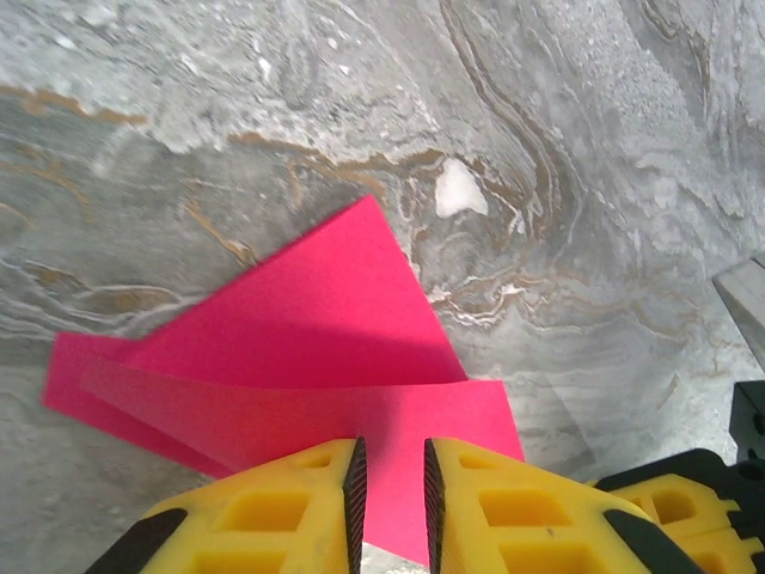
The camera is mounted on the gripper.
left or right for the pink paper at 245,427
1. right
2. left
2. left
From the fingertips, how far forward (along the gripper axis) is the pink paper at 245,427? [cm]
0.5 cm
